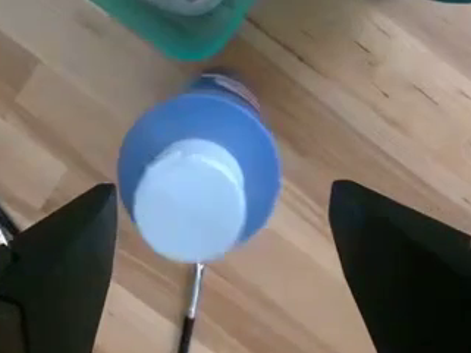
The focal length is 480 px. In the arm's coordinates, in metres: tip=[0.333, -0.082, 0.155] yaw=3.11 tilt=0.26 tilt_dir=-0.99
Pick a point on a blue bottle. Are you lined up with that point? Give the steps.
Blue bottle: at (199, 170)
Spot straight below the gripper: (233, 191)
Gap right in the picture ≈ -0.008 m
Gap up in the picture ≈ 0.005 m
Picture right, in the arm's axes = (cos(yaw), sin(yaw)) = (cos(3.11), sin(3.11)) = (-1.000, 0.032)
Picture up, in the arm's axes = (-sin(yaw), cos(yaw)) = (-0.032, -1.000)
Move = gap right × picture right + gap up × picture up = -0.008 × (-1.000, 0.032) + 0.005 × (-0.032, -1.000) = (0.008, -0.005) m
Target = tip + move = (0.333, -0.082) + (0.008, -0.005) = (0.341, -0.087) m
Length of the move = √(0.008² + (-0.005)²) = 0.009 m
Lined up (within 0.02 m)? 0.009 < 0.02, so yes
